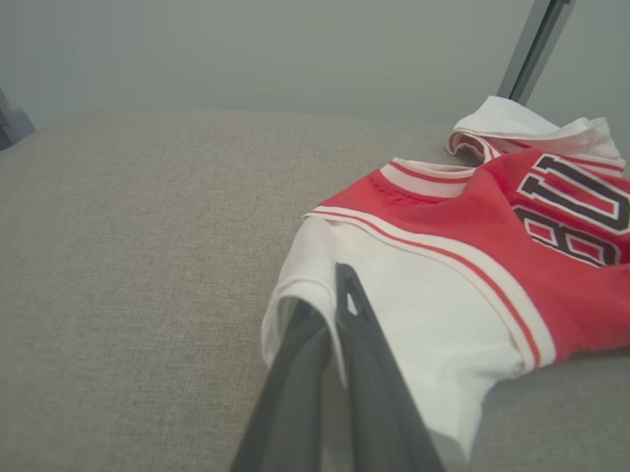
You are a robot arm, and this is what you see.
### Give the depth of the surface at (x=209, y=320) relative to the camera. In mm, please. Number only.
177

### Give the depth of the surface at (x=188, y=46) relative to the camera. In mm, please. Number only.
576

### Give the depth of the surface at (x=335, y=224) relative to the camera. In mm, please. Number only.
174

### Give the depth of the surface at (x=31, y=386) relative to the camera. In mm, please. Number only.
156

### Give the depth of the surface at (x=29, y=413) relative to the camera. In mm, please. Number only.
148

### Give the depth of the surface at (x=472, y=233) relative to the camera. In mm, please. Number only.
149

